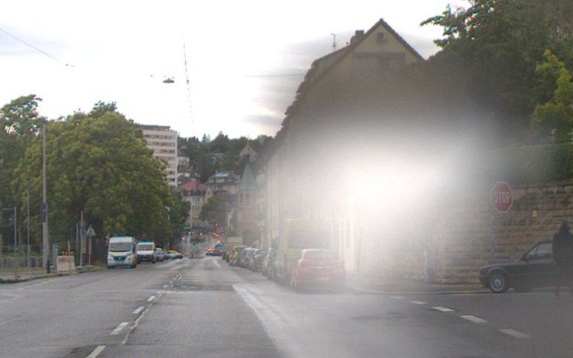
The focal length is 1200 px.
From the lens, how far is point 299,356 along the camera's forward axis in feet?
53.2

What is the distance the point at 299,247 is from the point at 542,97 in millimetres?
10978

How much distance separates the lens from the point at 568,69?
4113 cm

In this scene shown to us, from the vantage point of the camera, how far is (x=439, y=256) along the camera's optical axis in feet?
135

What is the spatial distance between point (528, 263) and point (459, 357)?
16.3 meters

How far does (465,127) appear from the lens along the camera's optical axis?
135ft

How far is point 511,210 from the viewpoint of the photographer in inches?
1428

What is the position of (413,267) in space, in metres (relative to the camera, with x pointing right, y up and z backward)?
(4.87, -3.28, -46.09)

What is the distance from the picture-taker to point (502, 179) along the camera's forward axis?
39145 mm

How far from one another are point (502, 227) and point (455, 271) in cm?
223

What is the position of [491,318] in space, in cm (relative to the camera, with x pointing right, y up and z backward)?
(389, -254, -2283)

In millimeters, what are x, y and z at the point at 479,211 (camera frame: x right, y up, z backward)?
(6317, -1015, -39300)

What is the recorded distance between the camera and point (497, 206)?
119ft

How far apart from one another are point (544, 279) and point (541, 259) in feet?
1.91

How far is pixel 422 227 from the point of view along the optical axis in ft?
148

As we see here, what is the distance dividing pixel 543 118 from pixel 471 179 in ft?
9.88

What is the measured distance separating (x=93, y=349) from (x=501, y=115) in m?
27.6

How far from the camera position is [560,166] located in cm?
3784
